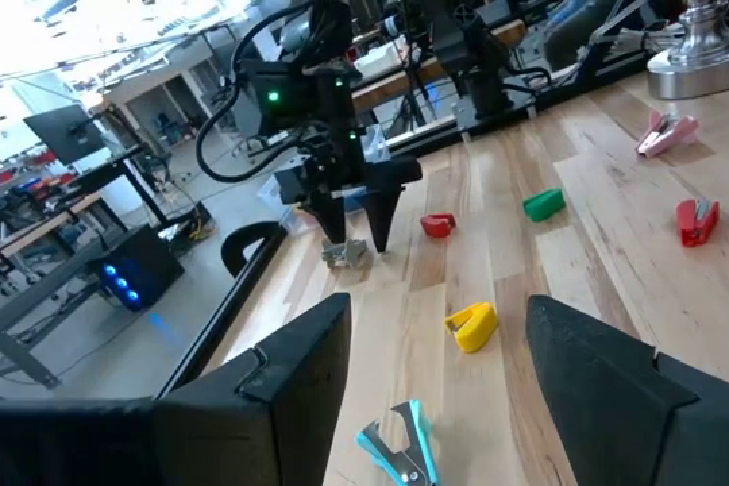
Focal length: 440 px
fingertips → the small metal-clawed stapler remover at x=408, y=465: 18.0 cm
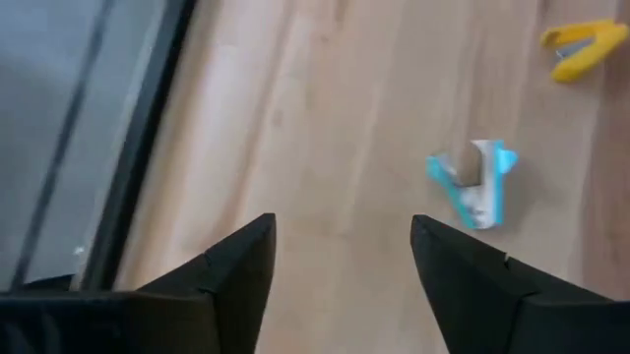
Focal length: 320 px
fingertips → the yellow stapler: 20.7 cm
